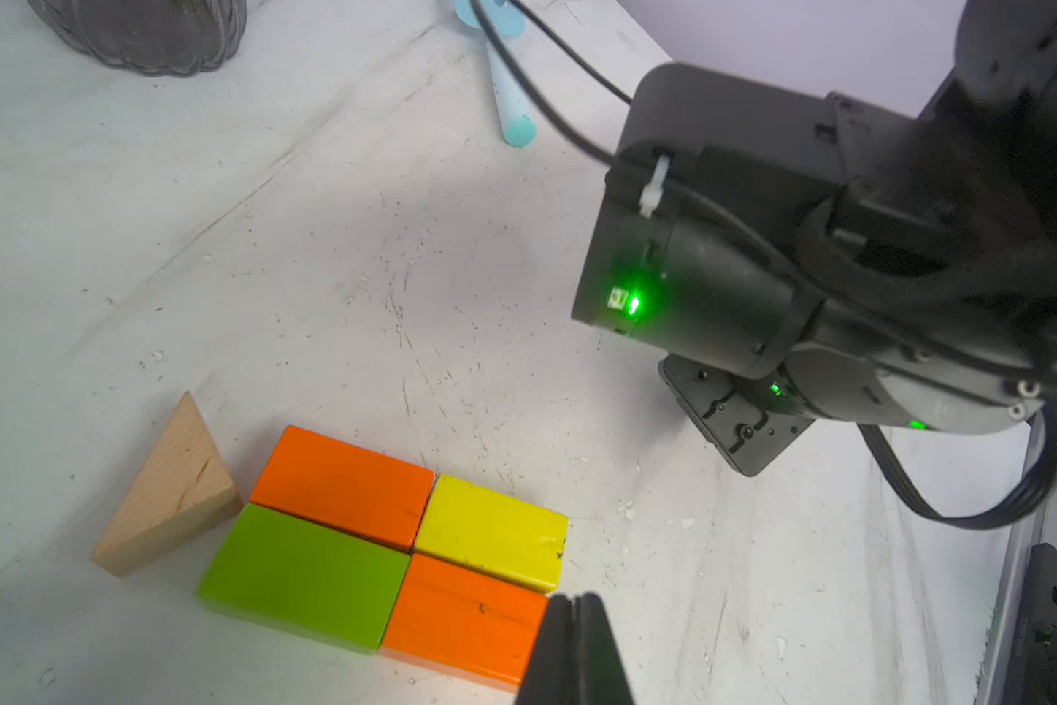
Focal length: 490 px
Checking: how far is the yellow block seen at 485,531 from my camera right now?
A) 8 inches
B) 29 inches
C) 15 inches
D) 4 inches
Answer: A)
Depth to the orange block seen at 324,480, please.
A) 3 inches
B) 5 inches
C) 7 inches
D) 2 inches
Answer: C)
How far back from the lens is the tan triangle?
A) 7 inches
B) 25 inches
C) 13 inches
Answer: A)
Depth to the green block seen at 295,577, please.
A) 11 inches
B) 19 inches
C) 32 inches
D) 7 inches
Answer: D)
